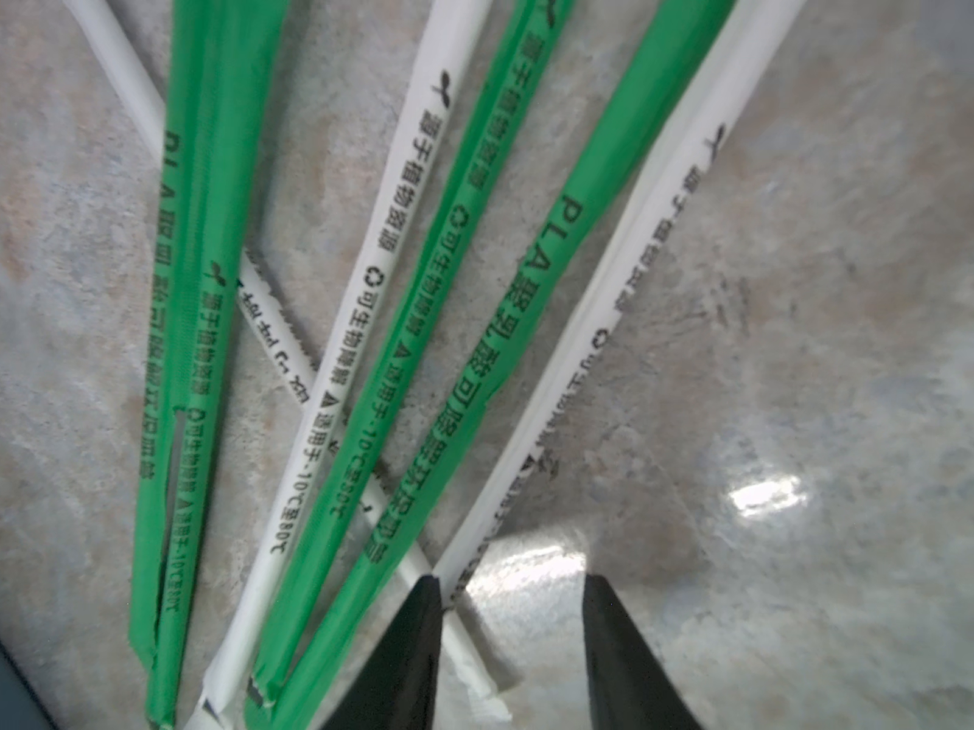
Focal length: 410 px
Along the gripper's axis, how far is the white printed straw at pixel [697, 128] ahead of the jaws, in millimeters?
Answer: 16 millimeters
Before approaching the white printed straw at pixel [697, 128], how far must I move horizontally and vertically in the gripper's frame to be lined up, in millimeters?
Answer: Right: 29 millimeters / up: 90 millimeters
